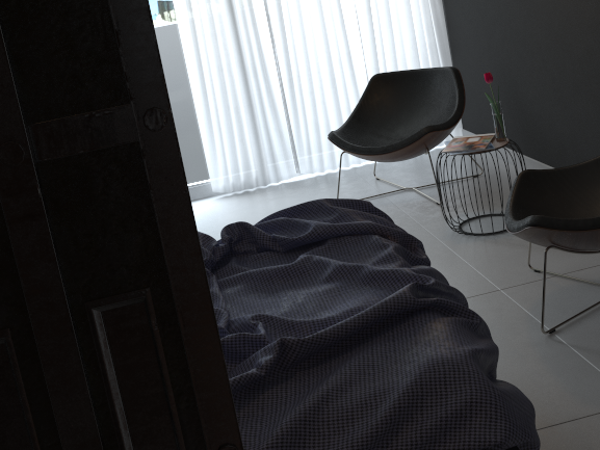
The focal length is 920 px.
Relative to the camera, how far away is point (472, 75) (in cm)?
613

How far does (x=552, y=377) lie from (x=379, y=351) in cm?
103

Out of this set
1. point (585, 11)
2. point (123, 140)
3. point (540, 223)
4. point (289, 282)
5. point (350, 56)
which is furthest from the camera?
point (350, 56)

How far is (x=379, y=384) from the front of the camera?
7.59ft

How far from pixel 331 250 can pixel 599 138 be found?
6.92ft

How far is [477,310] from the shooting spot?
3.84 m

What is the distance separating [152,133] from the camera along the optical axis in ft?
2.72

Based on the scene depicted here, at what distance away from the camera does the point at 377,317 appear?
2.51 metres

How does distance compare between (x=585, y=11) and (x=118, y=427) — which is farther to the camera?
(x=585, y=11)

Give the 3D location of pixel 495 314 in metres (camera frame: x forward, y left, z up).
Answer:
(3.77, -0.78, -0.35)

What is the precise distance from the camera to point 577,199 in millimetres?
3891

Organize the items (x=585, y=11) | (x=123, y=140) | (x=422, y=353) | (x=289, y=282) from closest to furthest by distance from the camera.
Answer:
(x=123, y=140), (x=422, y=353), (x=289, y=282), (x=585, y=11)

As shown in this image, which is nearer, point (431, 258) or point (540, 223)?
point (540, 223)

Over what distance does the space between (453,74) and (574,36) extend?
108 cm

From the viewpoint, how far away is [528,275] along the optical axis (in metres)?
4.09

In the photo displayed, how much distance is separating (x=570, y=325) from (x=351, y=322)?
4.57 ft

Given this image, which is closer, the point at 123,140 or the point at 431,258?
the point at 123,140

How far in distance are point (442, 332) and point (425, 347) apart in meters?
0.10

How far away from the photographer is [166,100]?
82 cm

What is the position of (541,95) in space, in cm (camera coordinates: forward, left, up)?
(515, -135, 73)

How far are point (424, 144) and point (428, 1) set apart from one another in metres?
1.56

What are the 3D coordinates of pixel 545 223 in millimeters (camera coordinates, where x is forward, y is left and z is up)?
(3362, -885, 7)

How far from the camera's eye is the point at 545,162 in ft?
17.5
